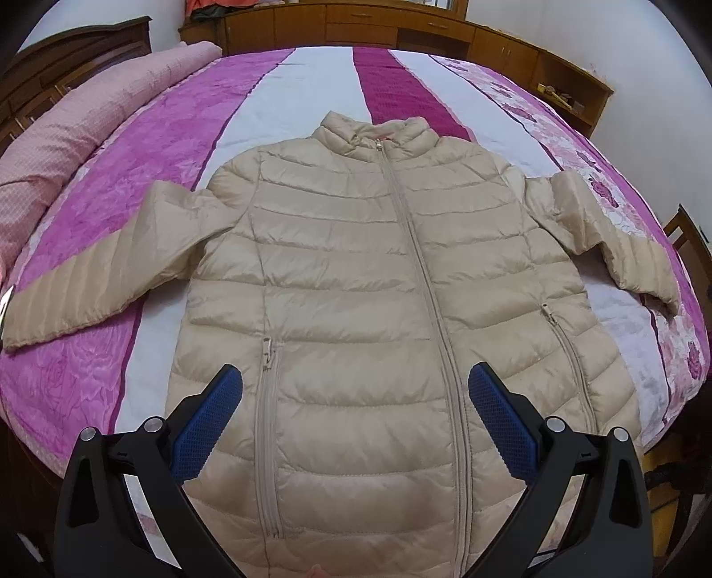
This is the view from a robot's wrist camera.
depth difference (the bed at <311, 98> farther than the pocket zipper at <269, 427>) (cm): 32.7
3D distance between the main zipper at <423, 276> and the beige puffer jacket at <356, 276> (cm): 6.0
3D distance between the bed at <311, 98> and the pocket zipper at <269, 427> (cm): 61.4
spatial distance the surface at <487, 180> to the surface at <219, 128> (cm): 48.6
